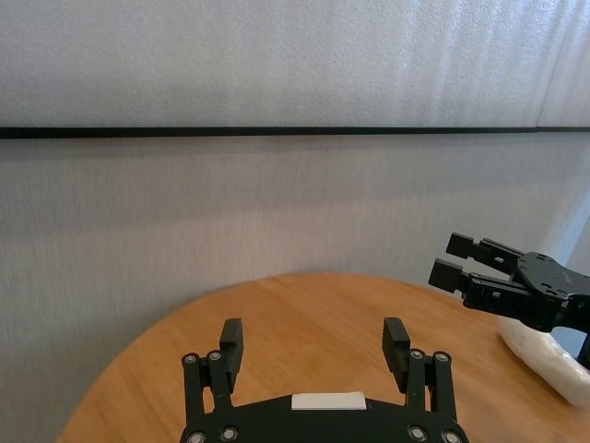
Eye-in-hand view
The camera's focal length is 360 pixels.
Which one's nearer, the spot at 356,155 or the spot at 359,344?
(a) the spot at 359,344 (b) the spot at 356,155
a
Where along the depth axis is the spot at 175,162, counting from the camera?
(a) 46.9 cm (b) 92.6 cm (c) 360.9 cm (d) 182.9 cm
a
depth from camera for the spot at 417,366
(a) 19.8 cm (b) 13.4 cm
b
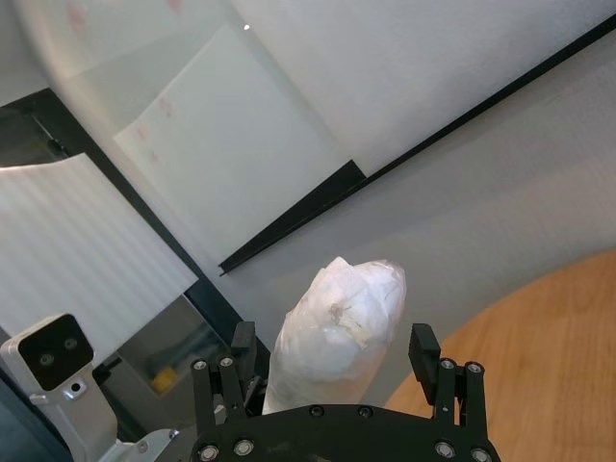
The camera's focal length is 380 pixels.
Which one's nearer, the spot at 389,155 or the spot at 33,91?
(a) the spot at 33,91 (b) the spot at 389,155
b
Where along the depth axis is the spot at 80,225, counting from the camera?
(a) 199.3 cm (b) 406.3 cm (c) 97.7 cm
a
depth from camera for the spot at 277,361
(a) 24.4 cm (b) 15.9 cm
b
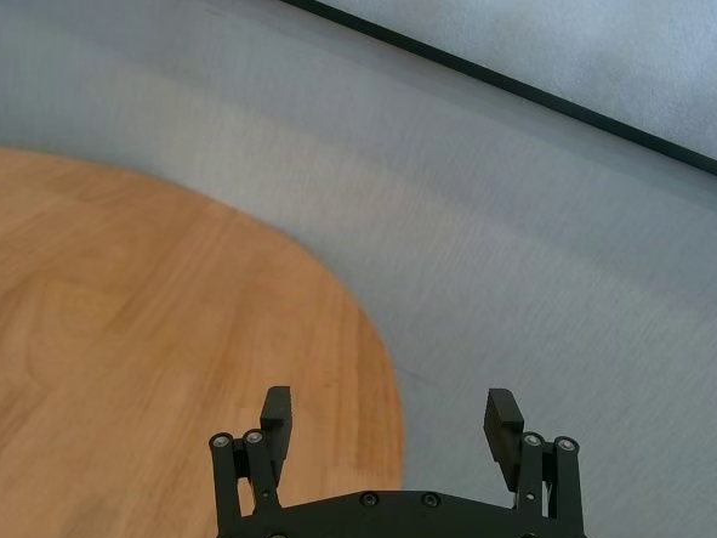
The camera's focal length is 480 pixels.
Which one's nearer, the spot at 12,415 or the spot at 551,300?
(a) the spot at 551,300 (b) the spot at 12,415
b
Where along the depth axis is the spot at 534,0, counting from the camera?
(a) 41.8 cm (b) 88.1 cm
a
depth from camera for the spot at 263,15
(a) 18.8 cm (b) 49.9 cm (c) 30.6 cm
b
